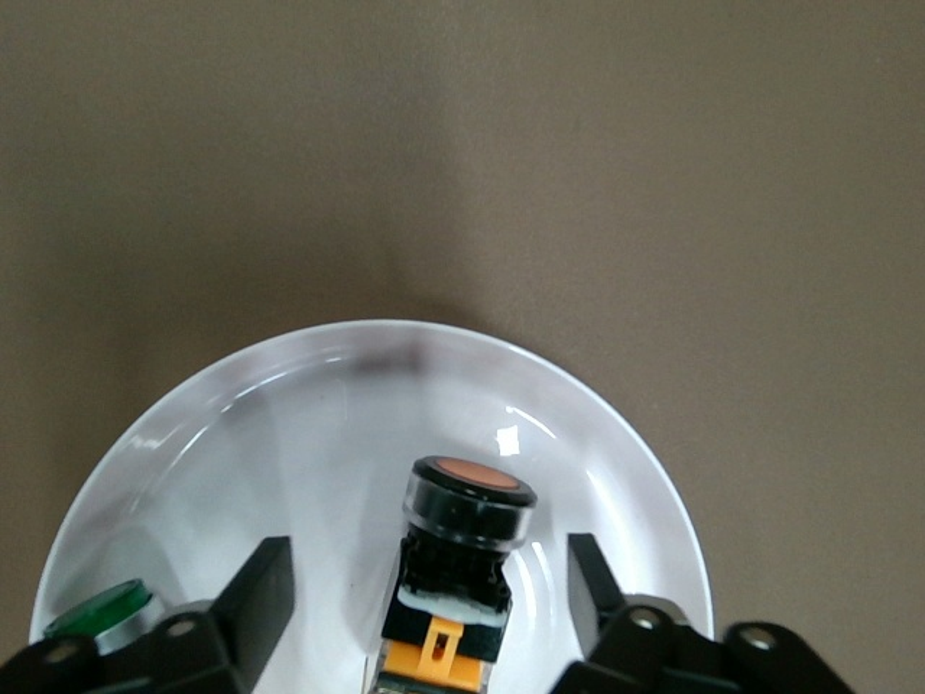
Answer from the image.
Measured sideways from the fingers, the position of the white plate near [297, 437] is 36 mm left.
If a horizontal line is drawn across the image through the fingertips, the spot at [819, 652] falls below it.
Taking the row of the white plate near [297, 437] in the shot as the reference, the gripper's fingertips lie below it.
